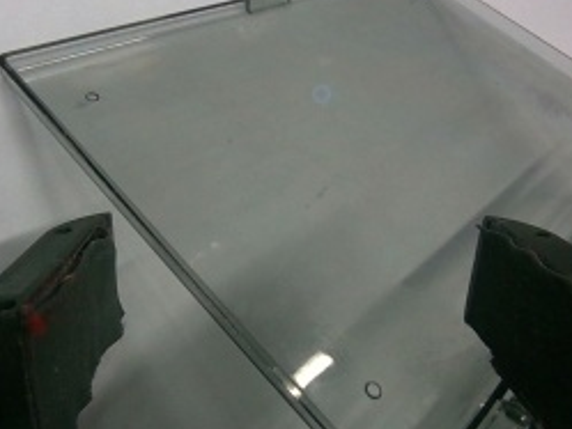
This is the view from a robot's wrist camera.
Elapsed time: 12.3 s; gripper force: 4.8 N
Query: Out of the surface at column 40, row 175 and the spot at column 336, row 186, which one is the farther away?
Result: The spot at column 336, row 186.
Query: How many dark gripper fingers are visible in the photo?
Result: Two dark gripper fingers are visible.
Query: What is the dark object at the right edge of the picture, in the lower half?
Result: It is one of the gripper's fingers, with a jagged inner edge.
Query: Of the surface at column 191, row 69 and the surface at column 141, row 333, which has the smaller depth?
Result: The surface at column 141, row 333.
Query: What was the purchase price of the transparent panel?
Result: Cannot be determined from the photo.
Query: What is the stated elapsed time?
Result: The stated elapsed time is 12.3 s.
